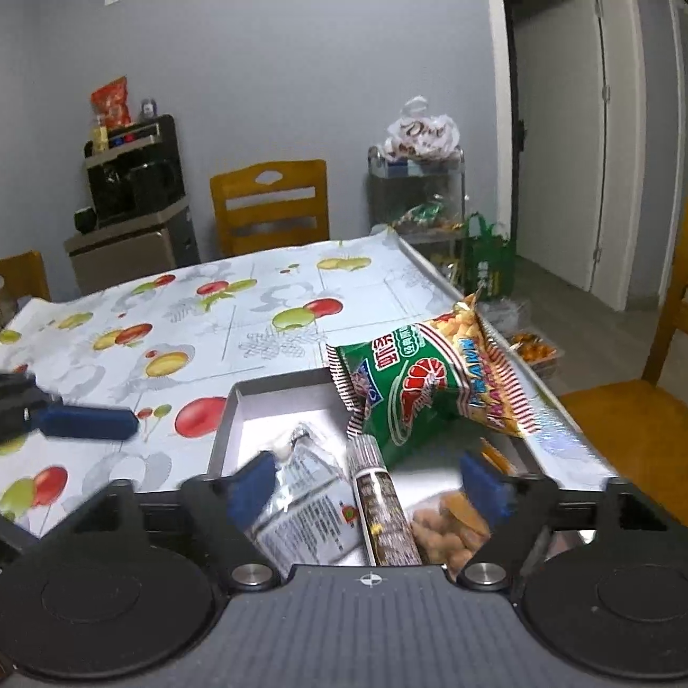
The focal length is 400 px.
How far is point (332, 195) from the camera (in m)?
1.49
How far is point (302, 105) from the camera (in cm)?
127.1
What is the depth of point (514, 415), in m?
0.23
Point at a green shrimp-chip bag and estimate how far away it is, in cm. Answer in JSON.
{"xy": [422, 376], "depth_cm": 23.1}
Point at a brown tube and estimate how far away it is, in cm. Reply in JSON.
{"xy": [389, 543], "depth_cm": 19.0}
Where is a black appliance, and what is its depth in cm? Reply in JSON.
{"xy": [137, 178], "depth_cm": 114.5}
